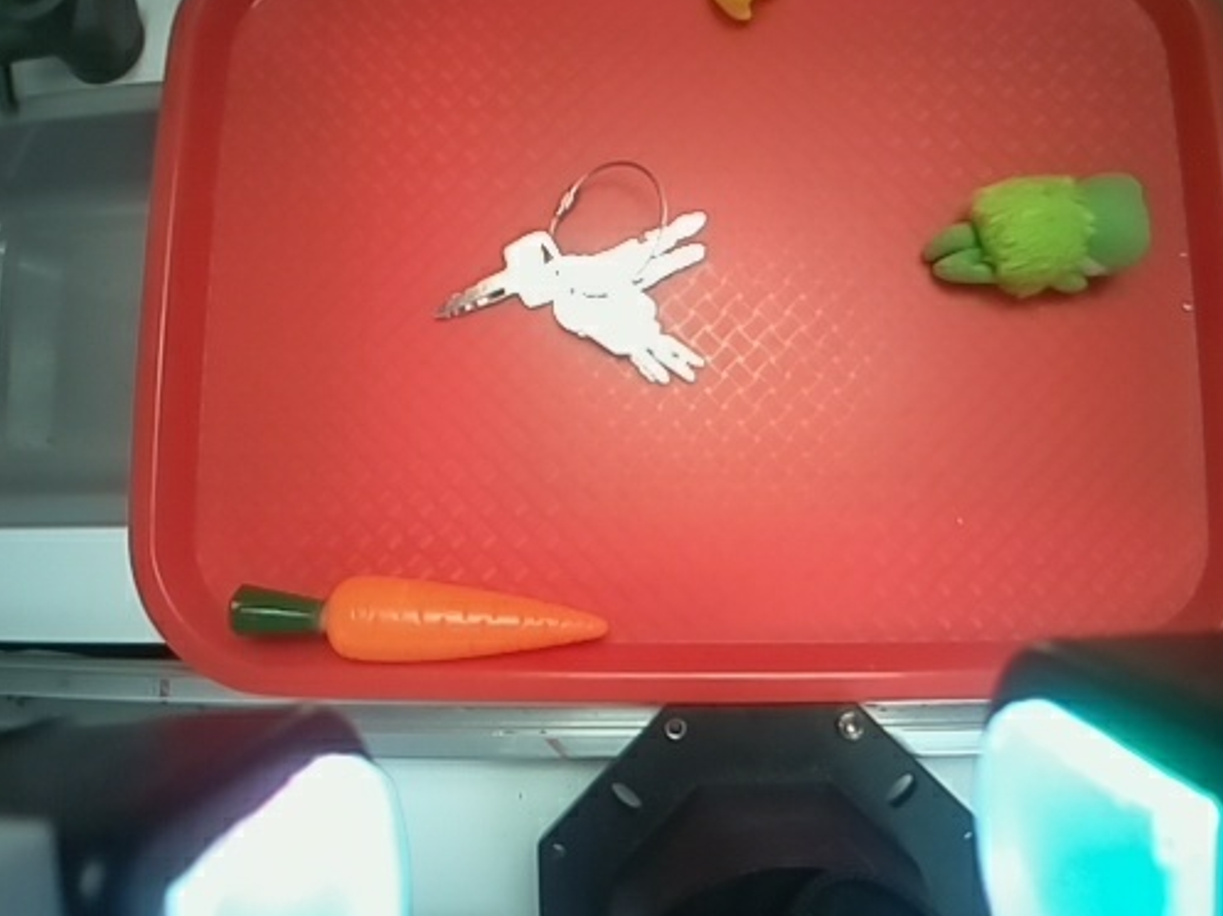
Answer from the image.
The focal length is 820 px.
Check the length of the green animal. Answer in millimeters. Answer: About 75 mm.
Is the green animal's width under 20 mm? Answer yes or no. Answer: No.
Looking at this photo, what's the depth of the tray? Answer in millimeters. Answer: About 297 mm.
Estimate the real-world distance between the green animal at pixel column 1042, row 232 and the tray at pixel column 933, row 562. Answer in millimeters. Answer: About 122 mm.
